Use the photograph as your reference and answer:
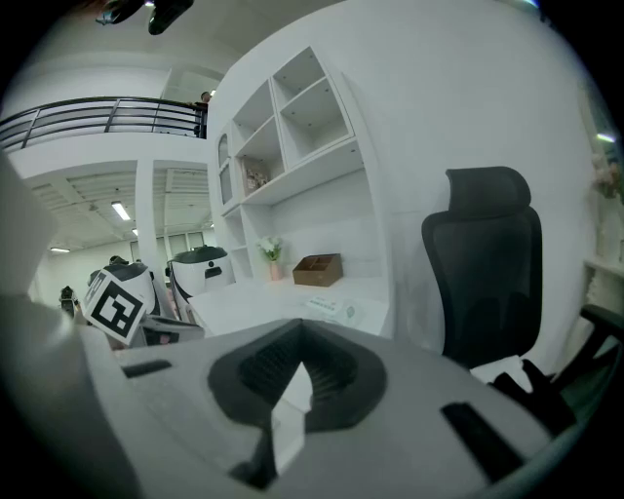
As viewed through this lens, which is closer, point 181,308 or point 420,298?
point 420,298

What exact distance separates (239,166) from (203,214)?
171.48 inches

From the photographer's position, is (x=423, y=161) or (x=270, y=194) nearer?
(x=423, y=161)

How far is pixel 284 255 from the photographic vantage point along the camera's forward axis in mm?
983

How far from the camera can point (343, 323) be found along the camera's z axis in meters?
0.316

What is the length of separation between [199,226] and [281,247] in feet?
15.911

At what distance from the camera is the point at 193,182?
2.229m

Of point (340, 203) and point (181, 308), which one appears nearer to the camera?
point (340, 203)

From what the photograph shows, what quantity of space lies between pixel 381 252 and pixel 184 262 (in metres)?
1.379

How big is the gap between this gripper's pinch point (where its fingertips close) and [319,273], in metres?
0.517

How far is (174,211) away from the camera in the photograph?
124.44 inches

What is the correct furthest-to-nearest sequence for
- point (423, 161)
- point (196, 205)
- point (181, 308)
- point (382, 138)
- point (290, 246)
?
point (196, 205) > point (181, 308) > point (290, 246) > point (382, 138) > point (423, 161)

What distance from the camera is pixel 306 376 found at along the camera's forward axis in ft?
0.700

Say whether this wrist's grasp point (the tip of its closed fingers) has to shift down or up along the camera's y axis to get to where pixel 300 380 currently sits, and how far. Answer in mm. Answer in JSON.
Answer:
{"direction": "down", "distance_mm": 176}

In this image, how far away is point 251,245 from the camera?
32.52 inches

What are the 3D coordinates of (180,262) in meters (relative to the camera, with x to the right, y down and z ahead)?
(-1.063, 0.111, 1.007)

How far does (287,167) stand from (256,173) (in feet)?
1.367

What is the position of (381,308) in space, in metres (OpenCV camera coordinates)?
(0.214, 0.172, 0.384)

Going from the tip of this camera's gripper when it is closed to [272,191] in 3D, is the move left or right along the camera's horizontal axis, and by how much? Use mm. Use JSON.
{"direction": "left", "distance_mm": 172}

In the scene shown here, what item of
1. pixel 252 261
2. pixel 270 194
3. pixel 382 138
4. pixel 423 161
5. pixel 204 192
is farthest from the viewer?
pixel 204 192

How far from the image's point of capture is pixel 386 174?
0.545 m

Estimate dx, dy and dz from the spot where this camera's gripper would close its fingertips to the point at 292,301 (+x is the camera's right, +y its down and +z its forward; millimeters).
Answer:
(-55, 151, 447)

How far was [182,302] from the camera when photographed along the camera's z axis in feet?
3.310

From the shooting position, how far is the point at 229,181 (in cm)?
83.0

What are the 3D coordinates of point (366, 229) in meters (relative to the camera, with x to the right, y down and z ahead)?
(0.264, -0.090, 0.636)

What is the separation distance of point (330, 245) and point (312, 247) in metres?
0.113

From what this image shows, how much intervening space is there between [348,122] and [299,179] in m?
0.319
